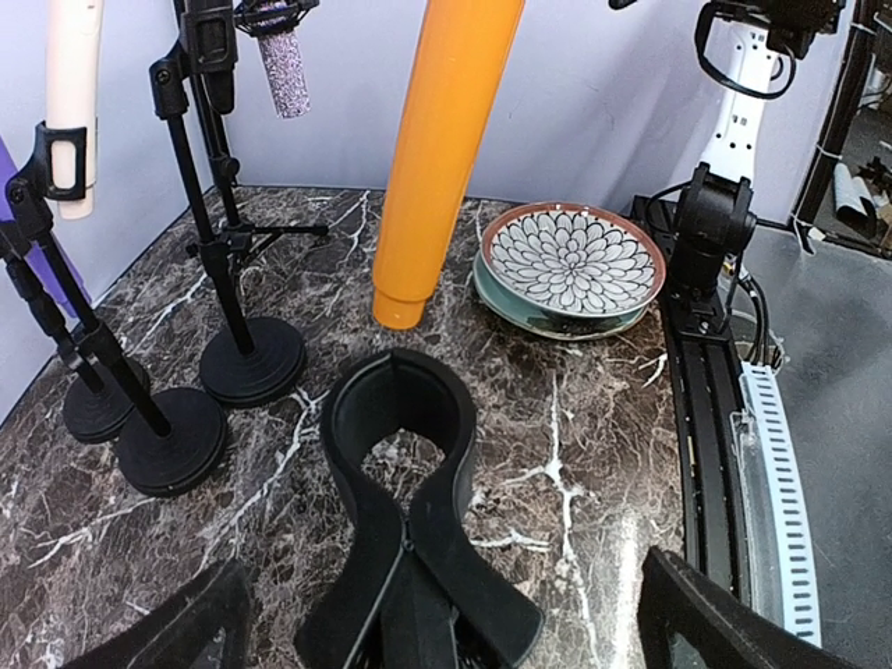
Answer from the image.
To make the white microphone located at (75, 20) bump the black mic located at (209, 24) by a sideways shove, should the shove go rightward or leftward, as the camera sees it?
rightward
If the white microphone and the black mic are sorted by x with reverse=False, which ends up last, the white microphone or the black mic?
the black mic
If the gripper always grabs whichever remaining object is closest to the camera, would it grab the black mic earlier than the white microphone?
no
